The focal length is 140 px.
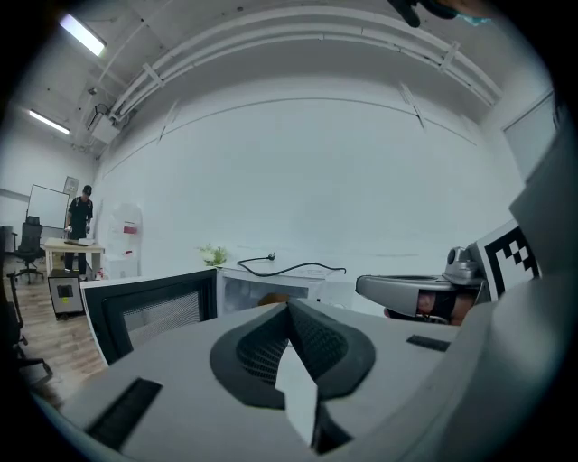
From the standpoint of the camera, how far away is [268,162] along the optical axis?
77.7cm

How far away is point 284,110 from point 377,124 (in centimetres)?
68.3

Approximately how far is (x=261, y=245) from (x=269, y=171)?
1.438ft

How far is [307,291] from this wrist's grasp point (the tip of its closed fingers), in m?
0.31

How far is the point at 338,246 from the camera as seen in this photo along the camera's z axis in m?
0.68

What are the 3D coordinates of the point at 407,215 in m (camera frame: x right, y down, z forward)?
(0.683, -0.091, 0.638)

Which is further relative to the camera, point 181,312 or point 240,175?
point 240,175

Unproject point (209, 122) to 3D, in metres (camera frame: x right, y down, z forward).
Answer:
(-0.695, -0.958, 0.906)

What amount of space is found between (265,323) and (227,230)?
2.570 feet

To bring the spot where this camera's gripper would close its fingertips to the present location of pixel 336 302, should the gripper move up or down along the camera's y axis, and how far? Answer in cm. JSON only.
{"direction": "down", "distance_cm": 14.6}

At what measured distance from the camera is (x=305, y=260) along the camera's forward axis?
692mm

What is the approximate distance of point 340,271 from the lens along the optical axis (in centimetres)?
53.5

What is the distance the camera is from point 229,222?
30.43 inches

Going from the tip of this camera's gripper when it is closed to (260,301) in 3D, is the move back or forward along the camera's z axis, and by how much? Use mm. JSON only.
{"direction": "forward", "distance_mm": 437}

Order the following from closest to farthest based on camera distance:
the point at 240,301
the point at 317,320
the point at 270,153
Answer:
the point at 317,320
the point at 240,301
the point at 270,153

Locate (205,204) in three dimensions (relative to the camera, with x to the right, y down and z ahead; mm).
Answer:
(-555, -177, 813)

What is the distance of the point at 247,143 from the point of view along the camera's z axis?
0.81 meters

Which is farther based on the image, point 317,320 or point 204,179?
point 204,179

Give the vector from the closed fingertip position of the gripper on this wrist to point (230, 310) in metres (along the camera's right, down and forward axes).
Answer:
(-0.240, 0.264, 0.361)

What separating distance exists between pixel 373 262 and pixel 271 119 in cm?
113.8

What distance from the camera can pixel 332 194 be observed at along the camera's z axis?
0.71m

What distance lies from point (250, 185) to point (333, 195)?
484 mm

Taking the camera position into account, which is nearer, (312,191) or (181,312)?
(181,312)

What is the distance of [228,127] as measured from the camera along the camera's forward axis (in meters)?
0.86

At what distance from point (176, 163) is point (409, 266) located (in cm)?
185.4

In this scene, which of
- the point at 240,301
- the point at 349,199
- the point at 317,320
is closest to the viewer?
the point at 317,320

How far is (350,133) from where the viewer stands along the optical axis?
72.6 centimetres
